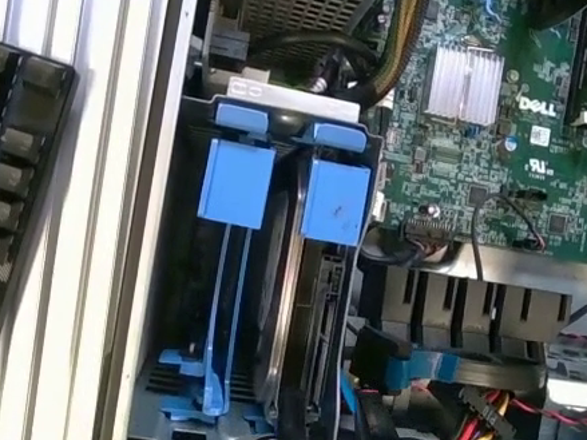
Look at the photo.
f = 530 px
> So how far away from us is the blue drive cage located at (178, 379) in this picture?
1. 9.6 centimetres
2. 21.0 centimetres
2. 21.0 centimetres
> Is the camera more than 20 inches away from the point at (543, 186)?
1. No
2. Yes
1. No
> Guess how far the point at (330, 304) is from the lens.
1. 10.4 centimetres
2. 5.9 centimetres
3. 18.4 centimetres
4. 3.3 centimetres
3. 18.4 centimetres
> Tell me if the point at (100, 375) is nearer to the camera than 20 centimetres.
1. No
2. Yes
1. No
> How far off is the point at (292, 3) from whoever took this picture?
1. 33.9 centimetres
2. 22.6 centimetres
2. 22.6 centimetres
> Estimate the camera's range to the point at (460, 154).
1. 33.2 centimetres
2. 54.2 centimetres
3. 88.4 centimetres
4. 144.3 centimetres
1. 33.2 centimetres
